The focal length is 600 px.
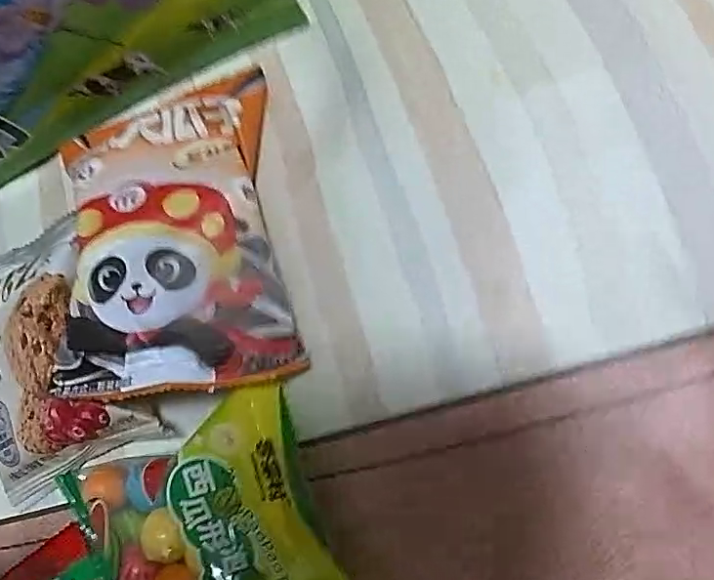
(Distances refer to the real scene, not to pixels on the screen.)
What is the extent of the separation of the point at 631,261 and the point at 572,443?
5.7 cm

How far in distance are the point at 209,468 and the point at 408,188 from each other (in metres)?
0.106

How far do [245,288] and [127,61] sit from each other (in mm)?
89

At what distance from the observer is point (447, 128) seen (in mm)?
185

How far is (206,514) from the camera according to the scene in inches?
6.82

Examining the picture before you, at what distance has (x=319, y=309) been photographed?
0.189m

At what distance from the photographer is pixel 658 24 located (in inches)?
6.92

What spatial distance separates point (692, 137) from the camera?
17.1cm

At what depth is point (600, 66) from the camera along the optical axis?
0.178 metres

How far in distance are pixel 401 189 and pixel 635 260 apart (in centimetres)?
7.4

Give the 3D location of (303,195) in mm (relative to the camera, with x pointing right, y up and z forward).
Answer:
(-16, 31, 193)

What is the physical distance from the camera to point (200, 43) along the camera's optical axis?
188mm

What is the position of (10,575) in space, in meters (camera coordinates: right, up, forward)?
(-0.146, -0.117, 0.203)

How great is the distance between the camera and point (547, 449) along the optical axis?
16.9cm

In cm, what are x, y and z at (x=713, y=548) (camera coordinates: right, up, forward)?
(11.8, -7.1, 15.6)

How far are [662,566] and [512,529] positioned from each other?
5.3 cm

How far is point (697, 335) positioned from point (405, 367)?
9.3cm

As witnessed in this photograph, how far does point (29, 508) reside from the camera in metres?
0.206
